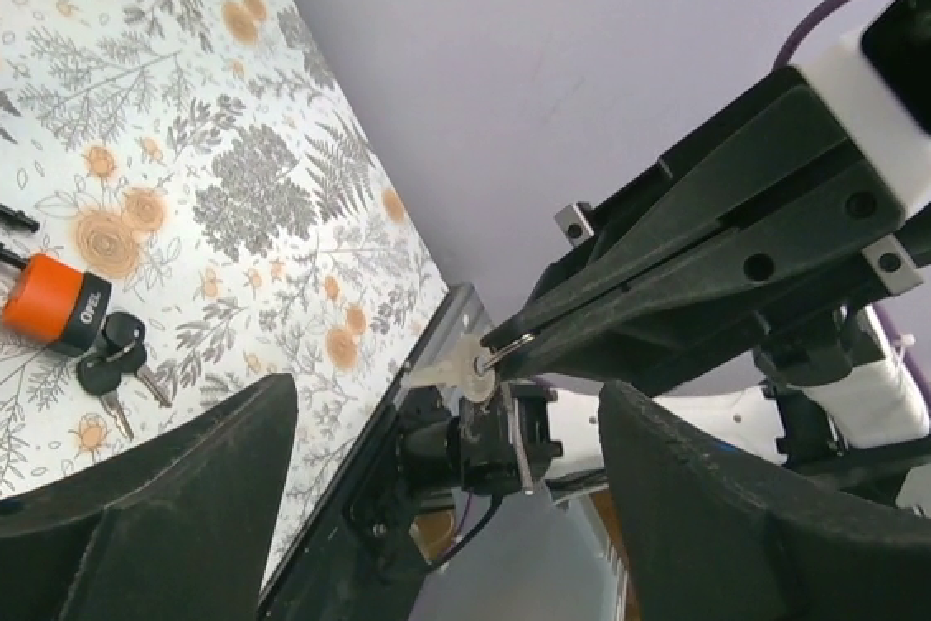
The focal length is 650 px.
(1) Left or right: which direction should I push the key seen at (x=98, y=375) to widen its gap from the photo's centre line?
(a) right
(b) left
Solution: b
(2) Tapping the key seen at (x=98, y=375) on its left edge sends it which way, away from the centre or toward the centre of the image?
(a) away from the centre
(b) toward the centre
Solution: b
